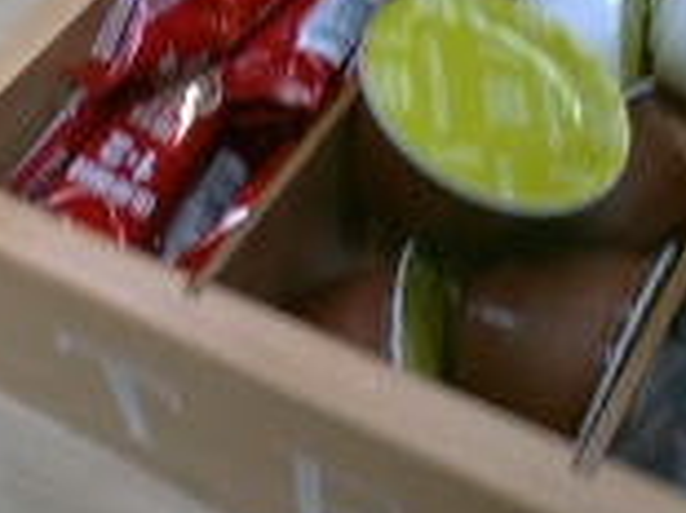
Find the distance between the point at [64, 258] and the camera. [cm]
17.5
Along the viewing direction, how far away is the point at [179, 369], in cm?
17.3
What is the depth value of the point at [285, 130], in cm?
22.1
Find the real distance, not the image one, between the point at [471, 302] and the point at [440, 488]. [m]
0.052
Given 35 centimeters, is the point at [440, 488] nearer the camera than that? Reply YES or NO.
YES
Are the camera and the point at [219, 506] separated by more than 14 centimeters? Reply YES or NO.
YES
